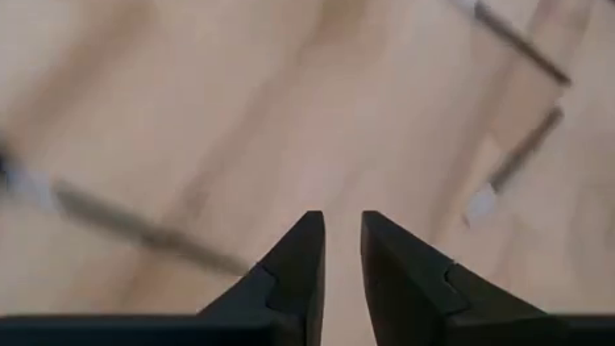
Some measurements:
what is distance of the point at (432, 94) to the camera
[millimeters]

Approximately 290mm.

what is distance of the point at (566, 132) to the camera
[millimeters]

Approximately 336mm.

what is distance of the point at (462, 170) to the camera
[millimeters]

Approximately 287mm.

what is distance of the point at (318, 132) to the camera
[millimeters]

Approximately 251mm.

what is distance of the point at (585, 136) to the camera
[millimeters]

Approximately 343mm.

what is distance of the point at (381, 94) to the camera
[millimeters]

Approximately 274mm.

